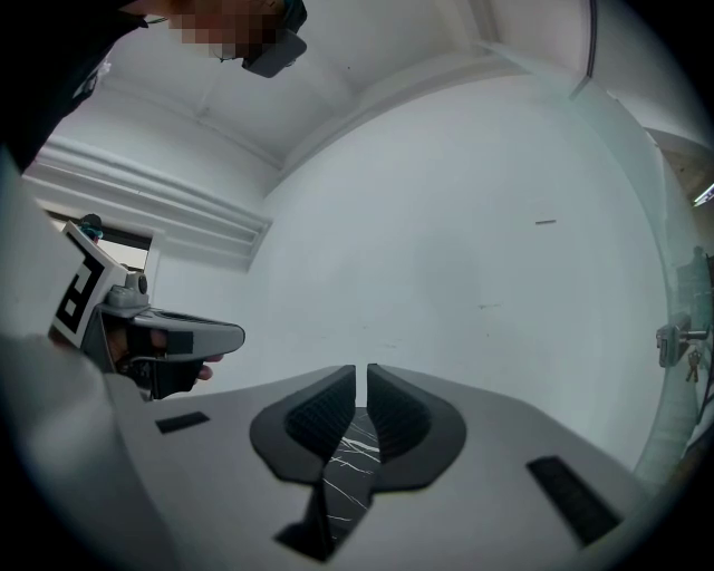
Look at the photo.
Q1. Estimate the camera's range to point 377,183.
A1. 81.3 cm

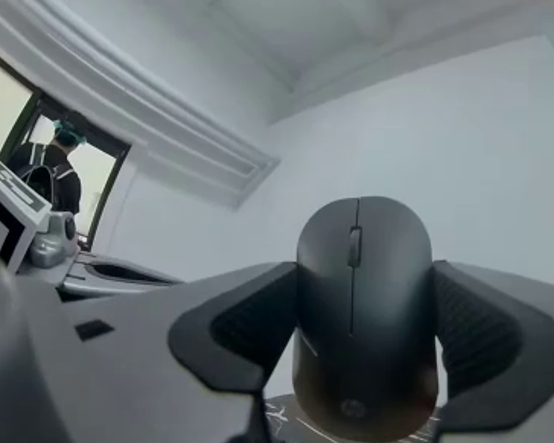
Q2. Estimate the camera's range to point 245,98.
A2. 205.3 cm

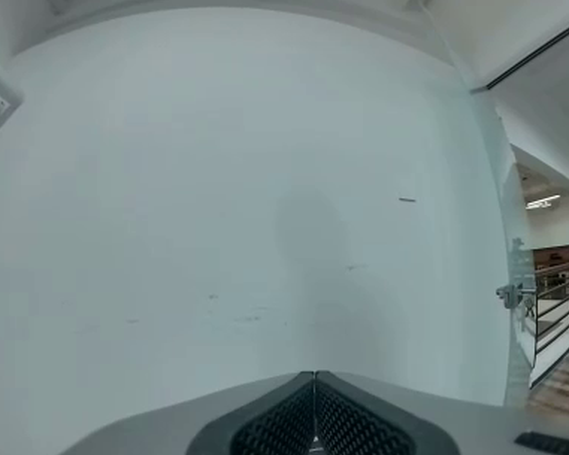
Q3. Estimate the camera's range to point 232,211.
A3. 74.5 cm

